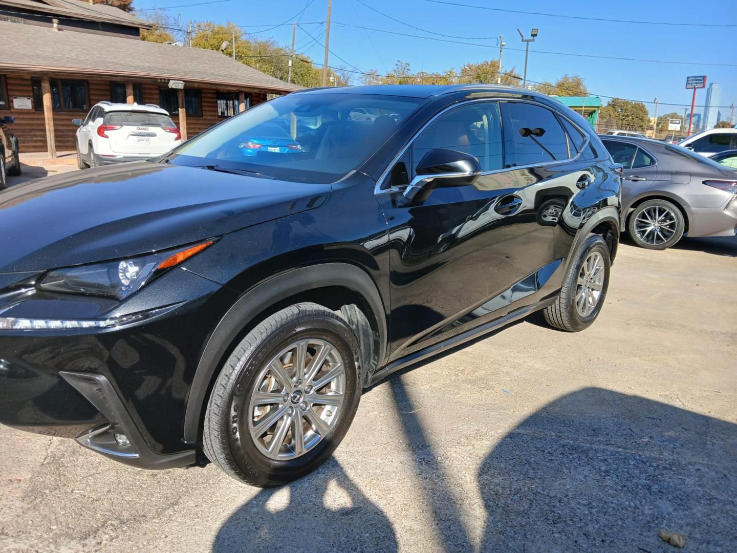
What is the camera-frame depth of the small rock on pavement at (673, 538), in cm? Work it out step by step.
Edges: (658, 535), (685, 542)
Actual size parallel to the image plane ≈ 11.6 cm
Apparent size = √((685 − 658)² + (542 − 535)²) = 28 px
Focal length ≈ 590 px
Depth = focal length × actual size / apparent size = 590 × 11.6 / 28 = 244.4 cm
